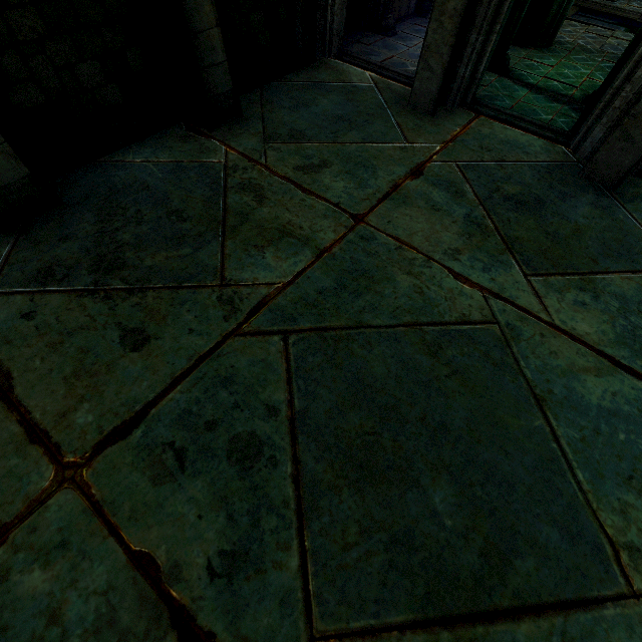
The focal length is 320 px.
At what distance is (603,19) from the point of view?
12.2m

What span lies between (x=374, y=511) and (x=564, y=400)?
84.1 inches

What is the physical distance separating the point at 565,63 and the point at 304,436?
11408 millimetres

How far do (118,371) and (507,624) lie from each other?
3.65m

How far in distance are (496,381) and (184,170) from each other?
4.94m

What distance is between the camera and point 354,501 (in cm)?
254

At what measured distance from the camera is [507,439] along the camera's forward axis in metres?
2.87

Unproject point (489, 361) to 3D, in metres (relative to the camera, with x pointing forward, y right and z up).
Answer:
(3.28, 1.72, -0.42)

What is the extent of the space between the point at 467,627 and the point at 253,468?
72.2 inches

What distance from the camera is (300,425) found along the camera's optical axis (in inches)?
112

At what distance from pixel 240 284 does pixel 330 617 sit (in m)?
3.00

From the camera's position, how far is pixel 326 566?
231 centimetres

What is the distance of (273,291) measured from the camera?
3.62 m

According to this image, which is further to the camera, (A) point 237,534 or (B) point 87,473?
(B) point 87,473

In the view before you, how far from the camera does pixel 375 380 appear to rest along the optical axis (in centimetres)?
310

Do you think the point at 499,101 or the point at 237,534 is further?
the point at 499,101

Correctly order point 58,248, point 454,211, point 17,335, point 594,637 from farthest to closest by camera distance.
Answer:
point 454,211 → point 58,248 → point 17,335 → point 594,637

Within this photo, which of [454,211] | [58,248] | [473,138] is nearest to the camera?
[58,248]

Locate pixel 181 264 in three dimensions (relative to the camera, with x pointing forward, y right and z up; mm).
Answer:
(3758, -1638, 663)

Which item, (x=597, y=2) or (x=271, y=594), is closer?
(x=271, y=594)

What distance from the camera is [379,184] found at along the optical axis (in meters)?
4.79

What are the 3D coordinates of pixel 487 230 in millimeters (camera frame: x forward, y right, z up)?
(4363, 2257, 1234)

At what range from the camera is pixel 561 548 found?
96.4 inches
